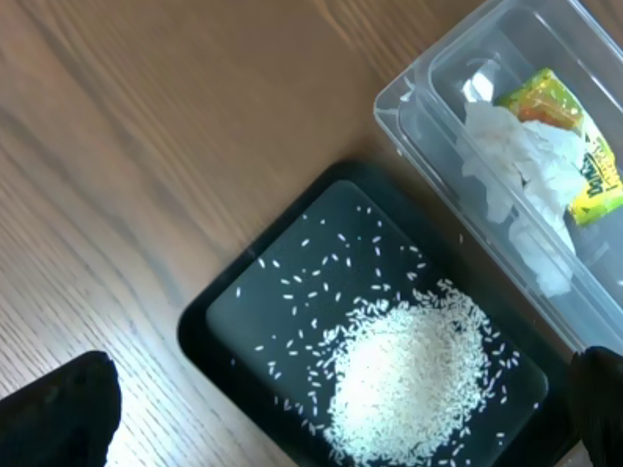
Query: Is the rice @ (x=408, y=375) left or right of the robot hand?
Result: Right
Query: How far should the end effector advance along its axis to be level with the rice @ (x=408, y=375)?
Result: ~22.9 cm
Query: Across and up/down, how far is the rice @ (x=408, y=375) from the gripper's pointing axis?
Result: 5.4 cm right / 23.2 cm down
